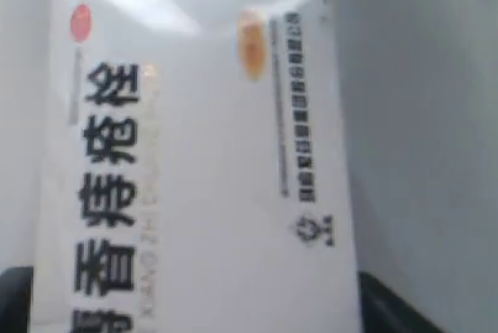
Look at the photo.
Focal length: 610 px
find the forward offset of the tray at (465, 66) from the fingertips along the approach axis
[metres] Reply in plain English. Looking down the gripper's axis, the fingertips are behind the tray at (465, 66) by 0.058 m.
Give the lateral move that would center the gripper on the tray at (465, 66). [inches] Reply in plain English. The lateral offset of the tray at (465, 66) from the gripper fingertips is 2.8 in right.
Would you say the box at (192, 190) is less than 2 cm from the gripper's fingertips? No
